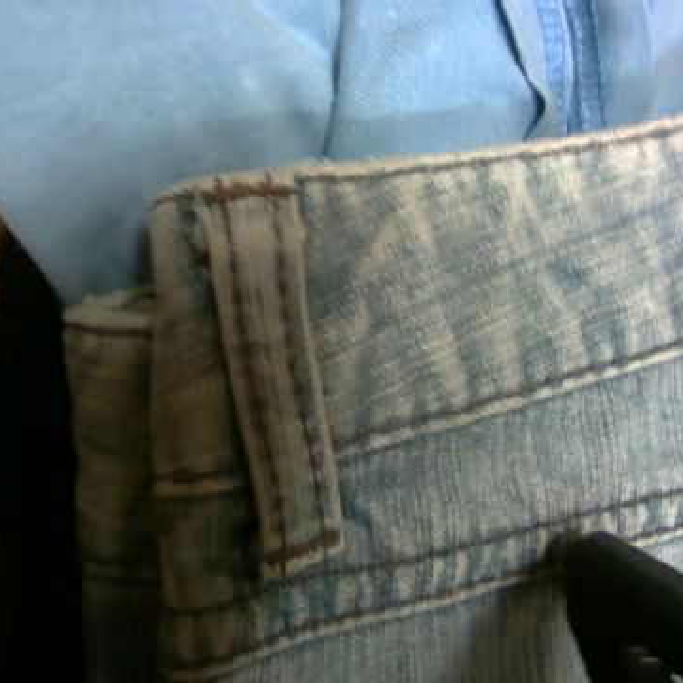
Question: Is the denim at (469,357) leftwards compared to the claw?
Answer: no

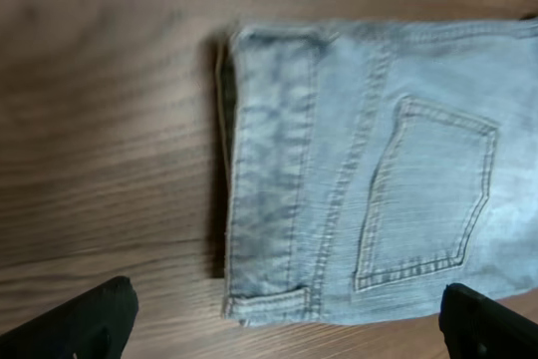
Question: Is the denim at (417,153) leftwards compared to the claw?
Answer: no

